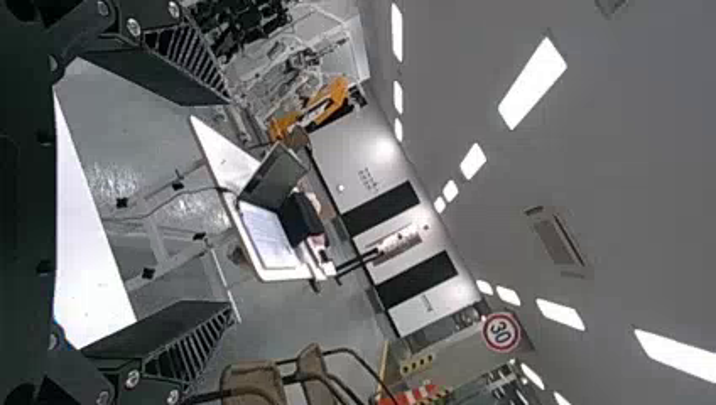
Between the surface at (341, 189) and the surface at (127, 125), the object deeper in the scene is the surface at (341, 189).
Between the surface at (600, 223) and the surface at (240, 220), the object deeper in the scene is the surface at (600, 223).
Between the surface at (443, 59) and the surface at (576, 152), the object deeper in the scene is the surface at (443, 59).
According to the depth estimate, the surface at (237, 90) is 16.0 feet from the camera.
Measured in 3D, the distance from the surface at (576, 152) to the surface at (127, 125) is 10.7 feet.
